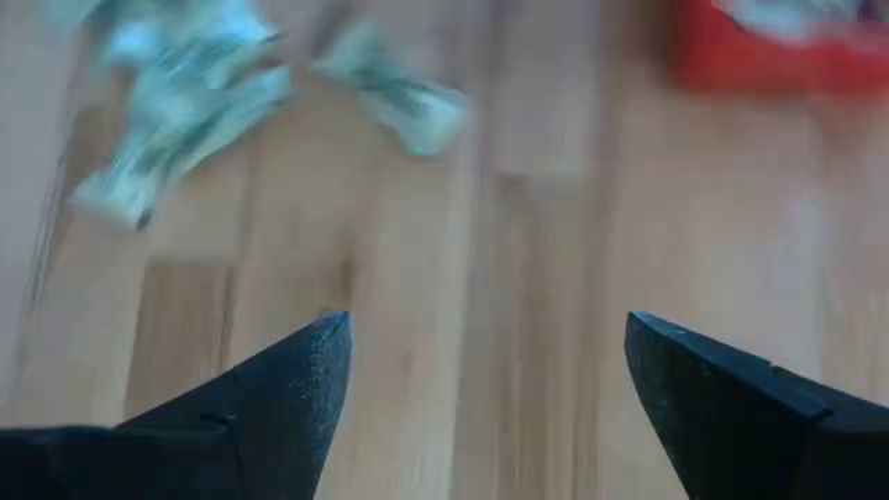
To end up at the pale green-and-white wrapper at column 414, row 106, should the red basket at column 732, row 60 be nudged left or right?
=> Left
In the camera frame, which vertical direction should the end effector take to move away from the pale green-and-white wrapper: up or down?
=> Down
Would the gripper fingertips overshoot the pale green-and-white wrapper given a forward move of 12 cm? Reply YES or NO.
=> YES
Is 10 cm forward too far, in the sense that the gripper's fingertips would go past the red basket at column 732, row 60? Reply YES or NO.
=> YES
